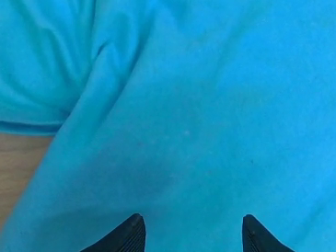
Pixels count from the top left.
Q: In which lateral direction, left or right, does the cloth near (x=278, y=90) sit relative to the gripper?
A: Right
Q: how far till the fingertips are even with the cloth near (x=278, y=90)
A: 8.7 centimetres
